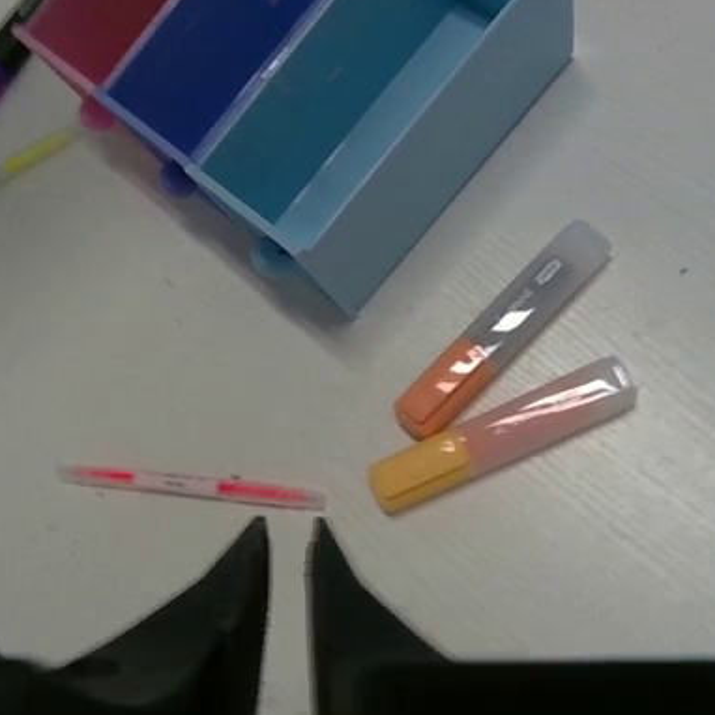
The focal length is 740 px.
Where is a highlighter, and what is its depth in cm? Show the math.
Location: (575, 255)
Edges: (405, 430), (597, 233)
Apparent span = √((597 − 405)² + (430 − 233)²) = 275 px
True span ≈ 11.9 cm
Distance from the camera = focal length × true span / apparent span = 740 × 11.9 / 275 = 32.0 cm
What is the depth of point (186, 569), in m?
0.364
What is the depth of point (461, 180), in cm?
34.7
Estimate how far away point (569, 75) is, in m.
0.346
